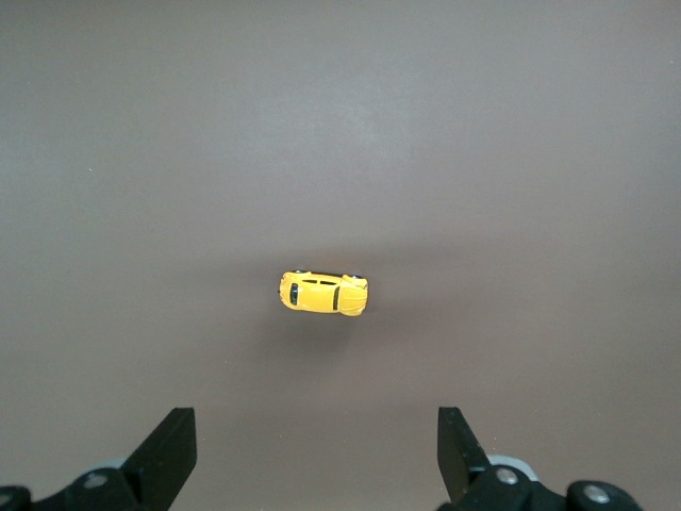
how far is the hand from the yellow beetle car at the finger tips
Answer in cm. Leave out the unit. 31.5
